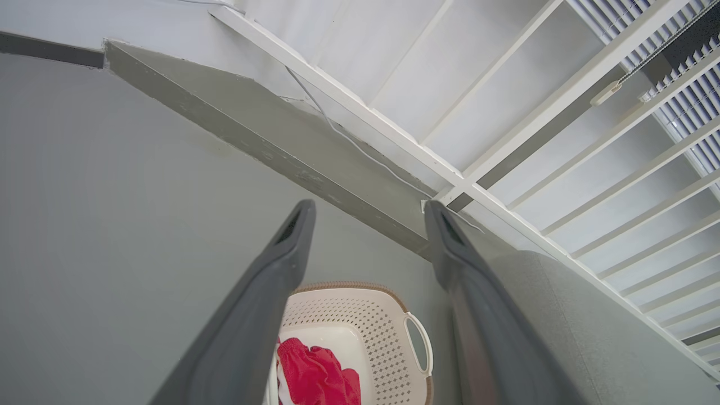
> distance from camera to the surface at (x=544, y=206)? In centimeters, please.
103.3 cm
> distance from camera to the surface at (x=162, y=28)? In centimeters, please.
66.1 cm
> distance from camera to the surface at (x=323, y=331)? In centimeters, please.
55.8 cm
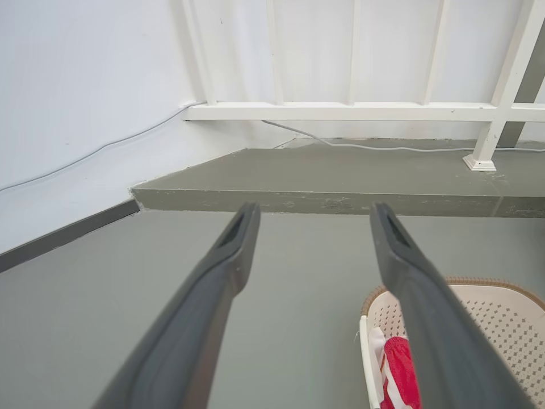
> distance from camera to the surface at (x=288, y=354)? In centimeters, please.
50.7 cm
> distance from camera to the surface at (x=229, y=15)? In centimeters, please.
73.3 cm
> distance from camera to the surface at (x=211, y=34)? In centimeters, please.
73.3 cm
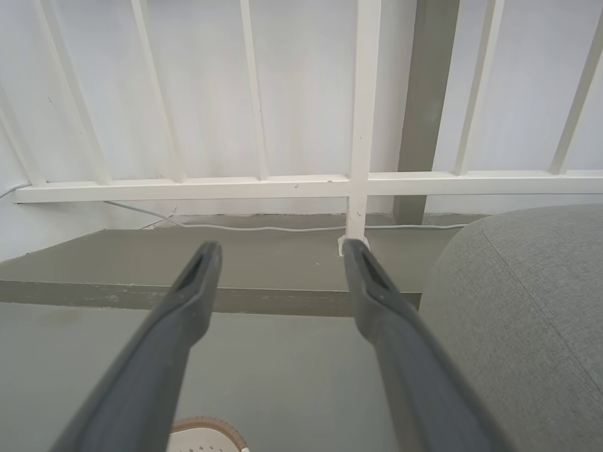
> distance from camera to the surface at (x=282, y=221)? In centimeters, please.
90.5 cm
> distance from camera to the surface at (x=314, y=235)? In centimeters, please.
82.2 cm
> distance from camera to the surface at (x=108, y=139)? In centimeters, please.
88.2 cm
